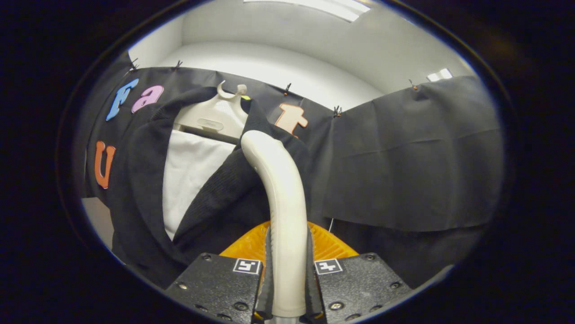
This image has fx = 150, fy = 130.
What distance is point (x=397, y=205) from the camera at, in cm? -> 40 cm
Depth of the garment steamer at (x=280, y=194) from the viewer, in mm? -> 113 mm
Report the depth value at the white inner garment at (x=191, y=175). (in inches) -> 7 in
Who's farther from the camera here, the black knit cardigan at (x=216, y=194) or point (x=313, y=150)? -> point (x=313, y=150)
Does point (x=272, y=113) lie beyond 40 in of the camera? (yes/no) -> no
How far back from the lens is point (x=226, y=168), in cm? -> 16 cm
